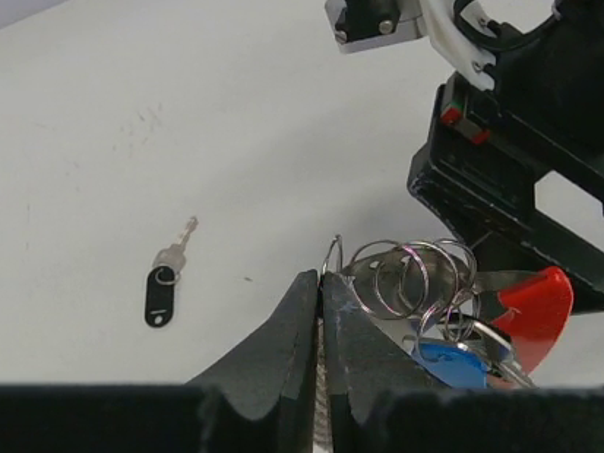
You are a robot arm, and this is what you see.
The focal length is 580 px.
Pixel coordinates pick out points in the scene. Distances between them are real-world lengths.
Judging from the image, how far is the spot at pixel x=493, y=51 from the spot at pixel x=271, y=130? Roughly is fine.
27 cm
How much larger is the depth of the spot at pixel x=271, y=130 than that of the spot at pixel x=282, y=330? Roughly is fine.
39 cm
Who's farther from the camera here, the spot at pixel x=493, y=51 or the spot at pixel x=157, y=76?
The spot at pixel x=157, y=76
